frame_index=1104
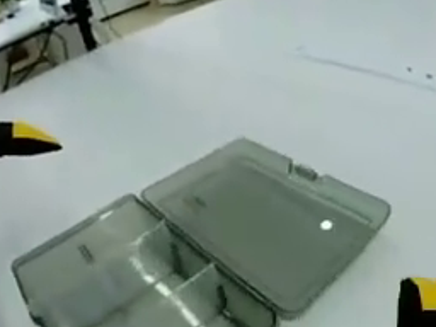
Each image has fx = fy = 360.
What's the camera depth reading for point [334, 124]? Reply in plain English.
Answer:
The distance from the camera to point [334, 124] is 38.3 centimeters.
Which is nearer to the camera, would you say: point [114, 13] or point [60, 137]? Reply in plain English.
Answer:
From the camera's viewpoint, the closer of point [114, 13] and point [60, 137] is point [60, 137].
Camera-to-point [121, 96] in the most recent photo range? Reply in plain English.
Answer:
The image puts point [121, 96] in the most recent photo at a depth of 55.5 centimeters.
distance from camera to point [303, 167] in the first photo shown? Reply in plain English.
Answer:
Point [303, 167] in the first photo shown is at a depth of 28.8 centimeters.
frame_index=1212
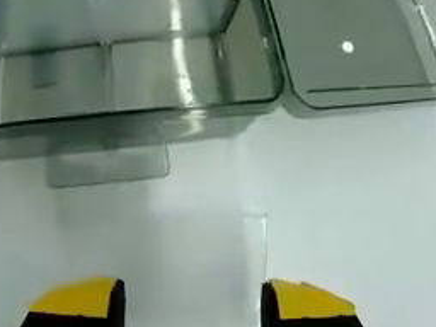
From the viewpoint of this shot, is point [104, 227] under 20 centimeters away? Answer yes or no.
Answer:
Yes.
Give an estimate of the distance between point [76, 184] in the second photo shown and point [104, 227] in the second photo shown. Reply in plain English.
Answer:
Between point [76, 184] in the second photo shown and point [104, 227] in the second photo shown, the distance is 2.1 centimeters.
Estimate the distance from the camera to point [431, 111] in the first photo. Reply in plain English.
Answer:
The depth of point [431, 111] in the first photo is 36.6 centimeters.
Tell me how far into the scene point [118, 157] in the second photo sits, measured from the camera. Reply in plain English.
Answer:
The camera is separated from point [118, 157] in the second photo by 14.3 centimeters.
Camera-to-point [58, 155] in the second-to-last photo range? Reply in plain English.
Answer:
From where the picture was taken, point [58, 155] in the second-to-last photo is about 43.7 centimeters away.
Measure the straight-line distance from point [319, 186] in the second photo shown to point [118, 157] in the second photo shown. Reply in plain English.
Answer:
Straight-line distance, point [319, 186] in the second photo shown to point [118, 157] in the second photo shown: 8.7 centimeters.
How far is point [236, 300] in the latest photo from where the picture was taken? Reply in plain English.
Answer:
The camera sees point [236, 300] in the latest photo at a depth of 14.1 centimeters.
